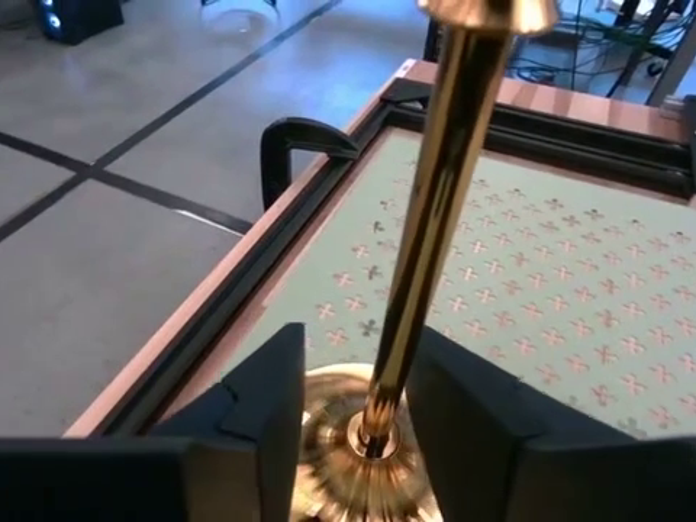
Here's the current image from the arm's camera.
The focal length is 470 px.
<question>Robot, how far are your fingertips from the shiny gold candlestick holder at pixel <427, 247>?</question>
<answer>46 mm</answer>
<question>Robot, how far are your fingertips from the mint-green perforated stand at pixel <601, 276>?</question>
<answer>118 mm</answer>
